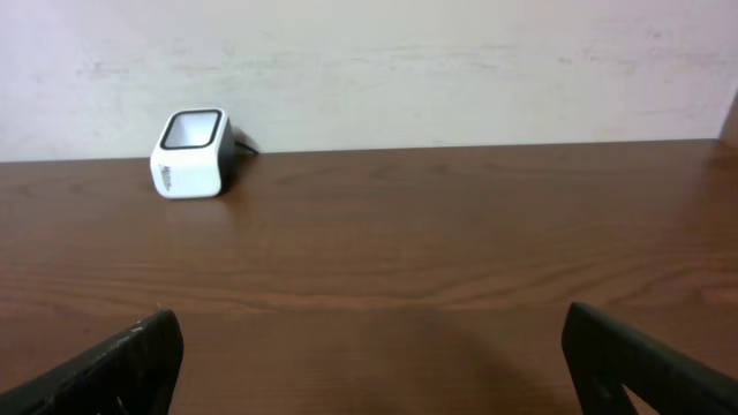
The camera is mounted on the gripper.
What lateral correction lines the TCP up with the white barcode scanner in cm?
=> Left 22.1 cm
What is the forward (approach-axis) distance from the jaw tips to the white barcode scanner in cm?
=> Roughly 38.2 cm
